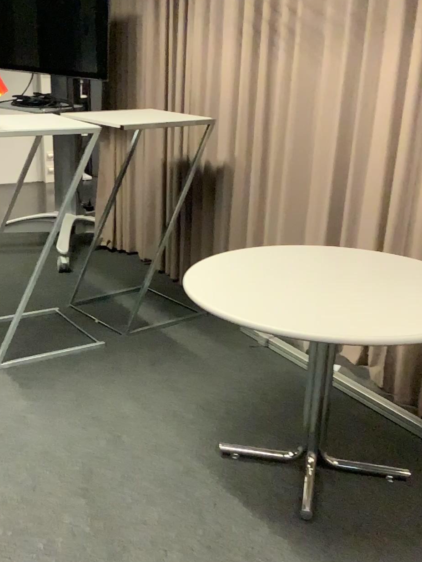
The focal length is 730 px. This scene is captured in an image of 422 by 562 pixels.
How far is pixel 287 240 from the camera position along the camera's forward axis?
3684mm

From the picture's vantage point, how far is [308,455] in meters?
2.61

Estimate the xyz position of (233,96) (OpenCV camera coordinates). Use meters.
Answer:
(0.12, -0.98, 3.97)

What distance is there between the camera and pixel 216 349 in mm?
3688

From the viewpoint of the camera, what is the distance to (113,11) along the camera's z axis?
498 centimetres

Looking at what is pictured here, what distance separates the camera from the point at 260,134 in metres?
3.81

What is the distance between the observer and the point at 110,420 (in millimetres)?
2972

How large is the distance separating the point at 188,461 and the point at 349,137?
1578 mm

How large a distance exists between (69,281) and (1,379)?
1278mm

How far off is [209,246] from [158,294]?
1.41 feet

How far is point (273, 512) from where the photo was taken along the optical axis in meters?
2.42

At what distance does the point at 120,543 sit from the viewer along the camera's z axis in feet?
7.28

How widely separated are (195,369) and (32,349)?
845mm

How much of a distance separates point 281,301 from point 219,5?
88.8 inches

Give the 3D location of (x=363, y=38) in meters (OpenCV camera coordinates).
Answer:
(0.63, -1.01, 3.15)

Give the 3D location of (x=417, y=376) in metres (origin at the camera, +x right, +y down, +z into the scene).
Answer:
(0.88, 0.41, 3.14)

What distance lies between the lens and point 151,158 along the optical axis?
194 inches
